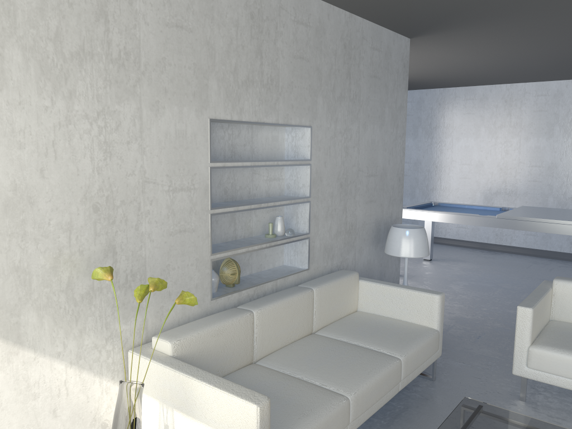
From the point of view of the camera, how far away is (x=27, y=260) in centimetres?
192

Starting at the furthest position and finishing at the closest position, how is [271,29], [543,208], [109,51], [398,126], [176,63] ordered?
[543,208]
[398,126]
[271,29]
[176,63]
[109,51]

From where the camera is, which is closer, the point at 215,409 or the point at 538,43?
the point at 215,409

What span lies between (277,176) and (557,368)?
2.08 meters

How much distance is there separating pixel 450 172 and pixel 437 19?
4.49 m

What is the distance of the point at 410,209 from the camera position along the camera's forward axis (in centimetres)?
588

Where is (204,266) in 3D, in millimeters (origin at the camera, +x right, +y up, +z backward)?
(-437, -278, -2665)

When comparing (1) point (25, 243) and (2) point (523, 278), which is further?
(2) point (523, 278)

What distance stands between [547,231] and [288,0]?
3.55 metres

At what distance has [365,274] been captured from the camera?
4117mm

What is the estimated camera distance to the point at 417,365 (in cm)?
295

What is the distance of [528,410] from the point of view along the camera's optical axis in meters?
2.94

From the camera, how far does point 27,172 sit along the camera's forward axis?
189 centimetres

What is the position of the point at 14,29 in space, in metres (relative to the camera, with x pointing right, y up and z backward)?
(-0.99, 0.67, -1.81)

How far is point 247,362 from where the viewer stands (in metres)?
2.65

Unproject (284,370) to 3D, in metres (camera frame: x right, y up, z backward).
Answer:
(-0.01, -0.82, -2.60)

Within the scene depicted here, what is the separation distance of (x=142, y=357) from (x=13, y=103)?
1180 millimetres

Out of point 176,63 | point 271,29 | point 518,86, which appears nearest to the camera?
point 176,63

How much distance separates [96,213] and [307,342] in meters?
1.47

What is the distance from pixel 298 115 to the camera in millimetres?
3198

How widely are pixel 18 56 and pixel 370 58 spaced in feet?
8.86

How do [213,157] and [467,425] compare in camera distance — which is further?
[213,157]

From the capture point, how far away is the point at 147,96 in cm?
228
